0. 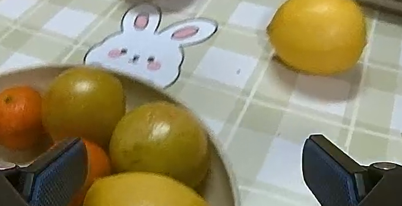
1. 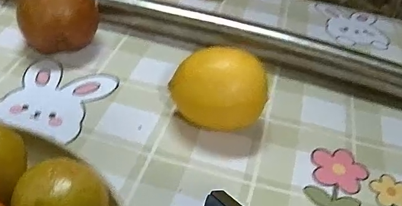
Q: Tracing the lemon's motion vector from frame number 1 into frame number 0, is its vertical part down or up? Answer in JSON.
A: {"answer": "up"}
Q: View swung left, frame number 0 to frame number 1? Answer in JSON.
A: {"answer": "no"}
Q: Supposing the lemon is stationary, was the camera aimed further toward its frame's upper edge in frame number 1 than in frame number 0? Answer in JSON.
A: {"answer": "yes"}
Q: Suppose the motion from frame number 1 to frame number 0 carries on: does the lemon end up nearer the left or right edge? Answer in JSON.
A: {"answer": "right"}
